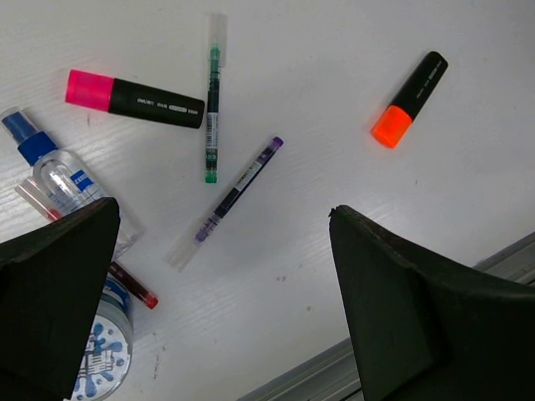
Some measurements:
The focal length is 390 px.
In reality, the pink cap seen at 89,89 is 3 cm wide.
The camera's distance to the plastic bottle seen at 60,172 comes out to 28 cm.
